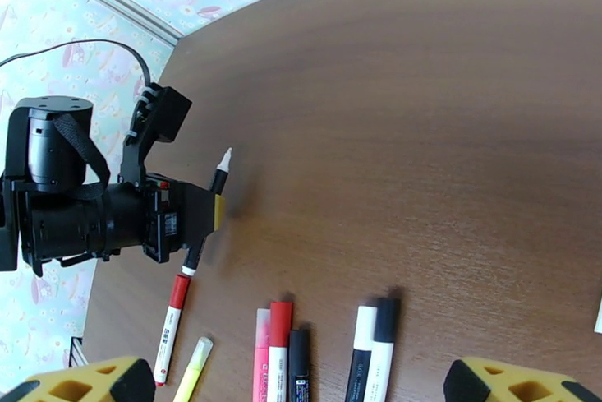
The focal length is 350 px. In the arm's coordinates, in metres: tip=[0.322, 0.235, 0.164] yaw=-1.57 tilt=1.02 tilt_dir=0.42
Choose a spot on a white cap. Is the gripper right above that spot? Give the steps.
White cap: pixel (363, 339)
Spot straight below the gripper: (439, 351)
Gap right in the image: about -0.051 m
Gap up in the image: about 0.014 m
Image right, in the arm's axes = (cos(yaw), sin(yaw)) = (cos(-1.57), sin(-1.57)) = (0.001, -1.000)
Image up, in the arm's axes = (-sin(yaw), cos(yaw)) = (1.000, 0.001)
Move = gap right * image right + gap up * image up = -0.051 * (0.001, -1.000) + 0.014 * (1.000, 0.001) = (0.014, 0.051) m
Target = tip + move = (0.322, 0.235) + (0.014, 0.051) = (0.336, 0.286) m
Distance to move = sqrt(0.014^2 + 0.051^2) = 0.053 m
Lined up (within 0.02 m)? 0.053 >= 0.02, so no
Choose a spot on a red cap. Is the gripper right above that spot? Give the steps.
Red cap: pixel (281, 309)
Spot straight below the gripper: (439, 351)
Gap right in the image: about -0.125 m
Gap up in the image: about 0.041 m
Image right, in the arm's axes = (cos(yaw), sin(yaw)) = (cos(-1.57), sin(-1.57)) = (0.001, -1.000)
Image up, in the arm's axes = (-sin(yaw), cos(yaw)) = (1.000, 0.001)
Move = gap right * image right + gap up * image up = -0.125 * (0.001, -1.000) + 0.041 * (1.000, 0.001) = (0.041, 0.125) m
Target = tip + move = (0.322, 0.235) + (0.041, 0.125) = (0.363, 0.360) m
Distance to move = sqrt(0.041^2 + 0.125^2) = 0.132 m
Lined up (within 0.02 m)? 0.132 >= 0.02, so no
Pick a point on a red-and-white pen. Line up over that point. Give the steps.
Red-and-white pen: pixel (181, 283)
Spot straight below the gripper: (439, 351)
Gap right in the image: about -0.275 m
Gap up in the image: about 0.076 m
Image right, in the arm's axes = (cos(yaw), sin(yaw)) = (cos(-1.57), sin(-1.57)) = (0.001, -1.000)
Image up, in the arm's axes = (-sin(yaw), cos(yaw)) = (1.000, 0.001)
Move = gap right * image right + gap up * image up = -0.275 * (0.001, -1.000) + 0.076 * (1.000, 0.001) = (0.076, 0.275) m
Target = tip + move = (0.322, 0.235) + (0.076, 0.275) = (0.398, 0.510) m
Distance to move = sqrt(0.076^2 + 0.275^2) = 0.285 m
Lined up already (within 0.02 m)? 0.285 >= 0.02, so no
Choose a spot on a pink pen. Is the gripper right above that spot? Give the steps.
Pink pen: pixel (263, 321)
Spot straight below the gripper: (439, 351)
Gap right in the image: about -0.146 m
Gap up in the image: about 0.031 m
Image right, in the arm's axes = (cos(yaw), sin(yaw)) = (cos(-1.57), sin(-1.57)) = (0.001, -1.000)
Image up, in the arm's axes = (-sin(yaw), cos(yaw)) = (1.000, 0.001)
Move = gap right * image right + gap up * image up = -0.146 * (0.001, -1.000) + 0.031 * (1.000, 0.001) = (0.031, 0.146) m
Target = tip + move = (0.322, 0.235) + (0.031, 0.146) = (0.353, 0.381) m
Distance to move = sqrt(0.031^2 + 0.146^2) = 0.149 m
Lined up (within 0.02 m)? 0.149 >= 0.02, so no
